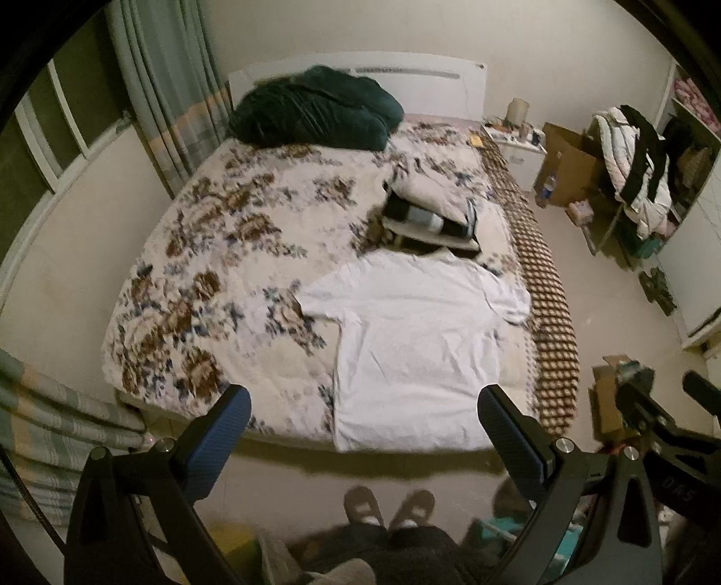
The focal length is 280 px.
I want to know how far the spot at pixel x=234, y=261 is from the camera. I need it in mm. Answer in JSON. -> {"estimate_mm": 1085}
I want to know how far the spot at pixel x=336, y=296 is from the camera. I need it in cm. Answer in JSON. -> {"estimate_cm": 98.6}
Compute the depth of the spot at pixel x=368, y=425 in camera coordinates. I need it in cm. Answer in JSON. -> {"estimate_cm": 77.2}
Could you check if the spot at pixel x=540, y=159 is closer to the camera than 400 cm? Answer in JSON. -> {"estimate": true}
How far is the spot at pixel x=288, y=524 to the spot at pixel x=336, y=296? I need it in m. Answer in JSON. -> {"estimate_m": 1.147}
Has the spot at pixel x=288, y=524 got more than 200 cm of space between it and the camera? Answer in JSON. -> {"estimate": false}
